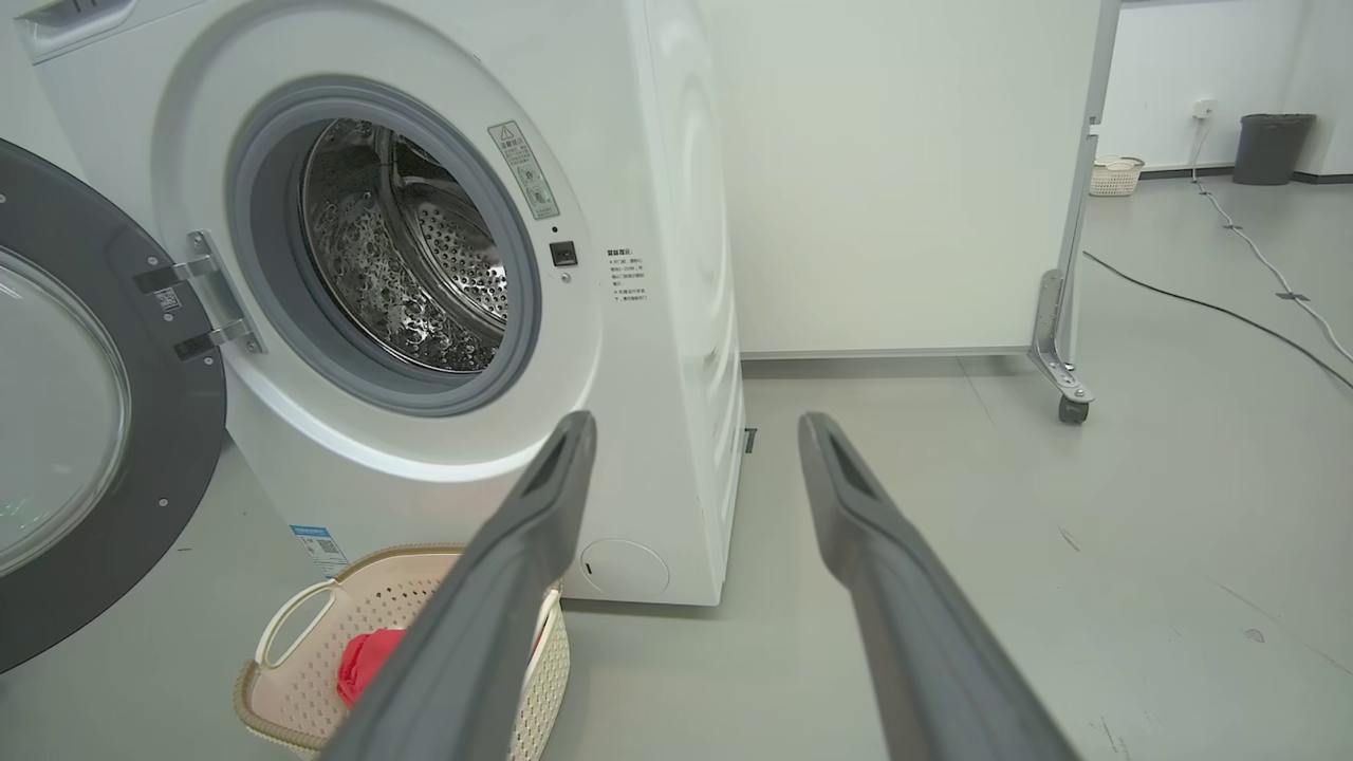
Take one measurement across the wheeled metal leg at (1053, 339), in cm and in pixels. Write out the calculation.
True span ~ 26.5 cm
Edge pixels: (1041, 287), (1072, 422)
Apparent span = sqrt((1072 - 1041)**2 + (422 - 287)**2) = 139 px
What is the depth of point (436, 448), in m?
0.61
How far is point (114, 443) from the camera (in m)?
0.46
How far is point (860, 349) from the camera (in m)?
1.09
